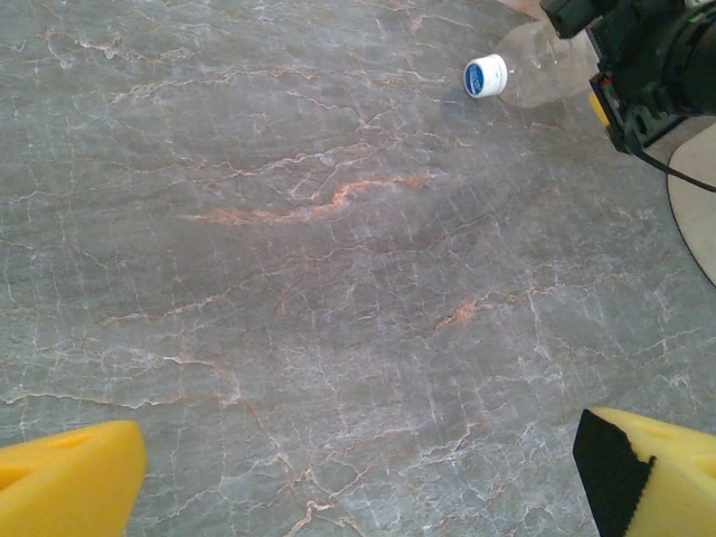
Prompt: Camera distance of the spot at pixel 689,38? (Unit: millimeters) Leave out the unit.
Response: 238

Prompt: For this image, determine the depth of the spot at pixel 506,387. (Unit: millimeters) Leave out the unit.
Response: 286

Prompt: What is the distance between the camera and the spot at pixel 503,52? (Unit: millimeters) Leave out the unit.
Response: 355

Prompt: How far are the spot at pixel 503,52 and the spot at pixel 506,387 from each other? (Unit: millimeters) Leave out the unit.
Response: 264

